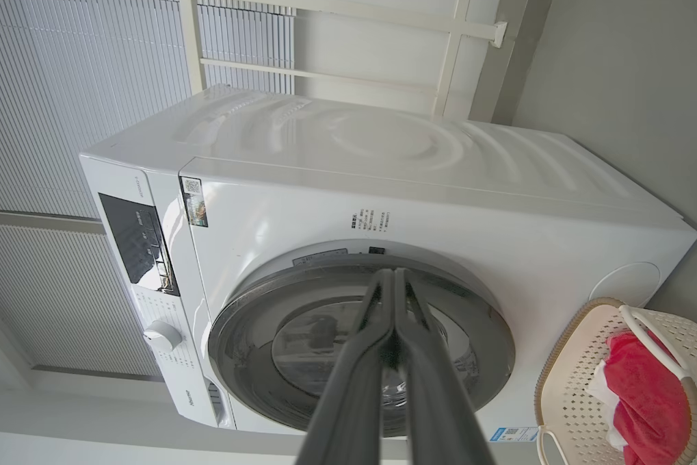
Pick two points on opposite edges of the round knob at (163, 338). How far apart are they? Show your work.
Physical span ≈ 5.4 cm
Opposite edges: (150, 324), (173, 348)
Span in pixels = sqrt((173 - 150)^2 + (348 - 324)^2) = 33 px
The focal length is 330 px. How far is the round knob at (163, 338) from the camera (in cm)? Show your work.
Distance from the camera = focal length * physical span / span in pixels = 330 * 5.4 / 33 = 54.0 cm
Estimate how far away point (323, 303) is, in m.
0.473
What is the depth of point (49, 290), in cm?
167.0
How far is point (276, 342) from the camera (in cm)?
52.4
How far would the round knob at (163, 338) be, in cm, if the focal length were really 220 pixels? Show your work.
Distance from the camera = focal length * physical span / span in pixels = 220 * 5.4 / 33 = 36.0 cm
